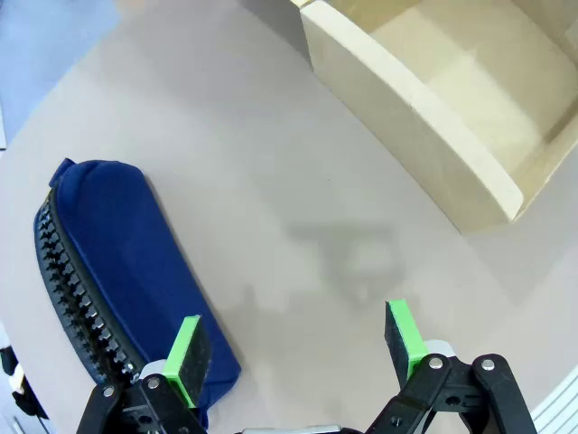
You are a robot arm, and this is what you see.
[request] For this image, determine the depth of the navy pouch at column 117, row 263. Give it in millimeters.
[reply] 203 millimetres, roughly.
[request] How far away does pixel column 287, row 194 sit from the point where this was shot? Give it in millimeters.
[reply] The depth is 258 millimetres.
[request] Tell me the distance between pixel column 511, row 103 and the navy pouch at column 117, row 263. Give it in millimeters.
[reply] I'd say 345 millimetres.
[request] Say which is nearer to the lens: pixel column 254, row 55 or pixel column 526, row 173.
[reply] Pixel column 526, row 173 is the nearer one.
[request] Tell me the distance from the viewpoint to pixel column 522, row 65. Give it in millimeters.
[reply] It's 233 millimetres away.
[request] I'd like the distance from the camera to pixel column 312, row 296. Give it in millimeters.
[reply] The camera is 246 millimetres from pixel column 312, row 296.
[request] what is distance between pixel column 254, row 55 and pixel column 312, row 296
Give it in millimeters.
[reply] Straight line: 218 millimetres.
